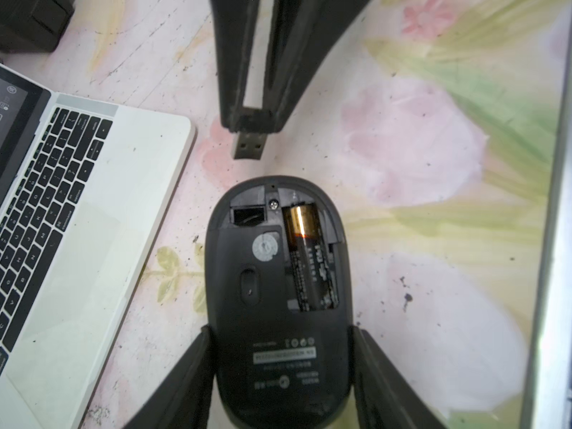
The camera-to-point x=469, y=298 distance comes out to 10.9 cm.
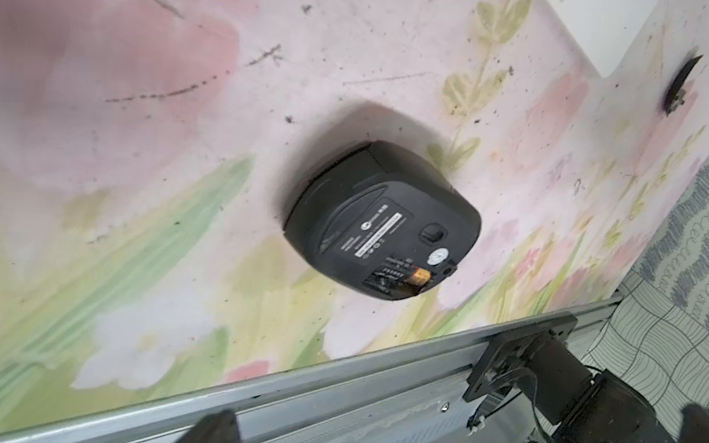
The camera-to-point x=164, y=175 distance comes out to 15.6 cm.
